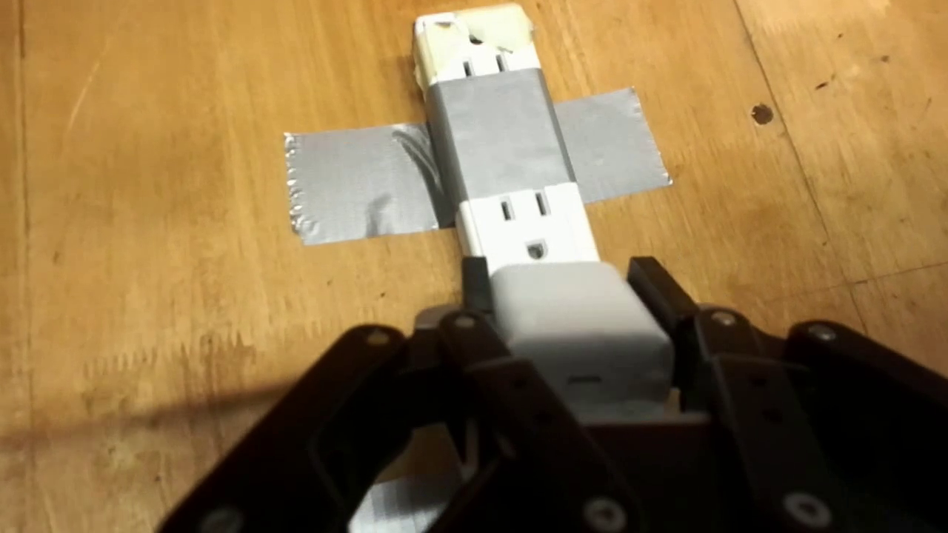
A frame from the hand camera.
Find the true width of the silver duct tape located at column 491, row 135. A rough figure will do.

5 cm

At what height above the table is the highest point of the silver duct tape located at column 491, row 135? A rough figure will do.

3 cm

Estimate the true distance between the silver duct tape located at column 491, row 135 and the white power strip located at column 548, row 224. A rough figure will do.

4 cm

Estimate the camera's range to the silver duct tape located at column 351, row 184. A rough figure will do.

22 cm

